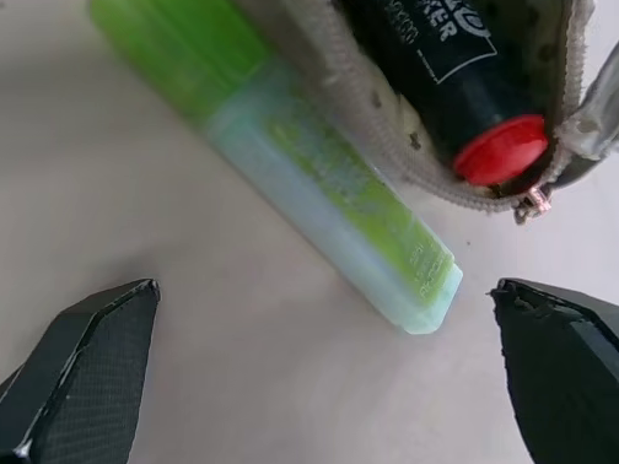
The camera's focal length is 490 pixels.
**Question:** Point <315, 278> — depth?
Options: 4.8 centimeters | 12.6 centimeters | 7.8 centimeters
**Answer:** 12.6 centimeters

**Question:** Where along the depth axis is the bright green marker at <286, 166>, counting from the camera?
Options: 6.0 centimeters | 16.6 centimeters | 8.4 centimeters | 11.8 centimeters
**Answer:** 11.8 centimeters

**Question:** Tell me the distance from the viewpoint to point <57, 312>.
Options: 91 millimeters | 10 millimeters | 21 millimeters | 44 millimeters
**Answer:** 91 millimeters

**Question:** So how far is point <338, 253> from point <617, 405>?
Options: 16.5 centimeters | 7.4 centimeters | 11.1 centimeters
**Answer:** 7.4 centimeters

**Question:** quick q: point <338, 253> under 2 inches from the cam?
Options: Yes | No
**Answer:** No

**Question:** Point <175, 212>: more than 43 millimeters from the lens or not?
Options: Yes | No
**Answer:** Yes

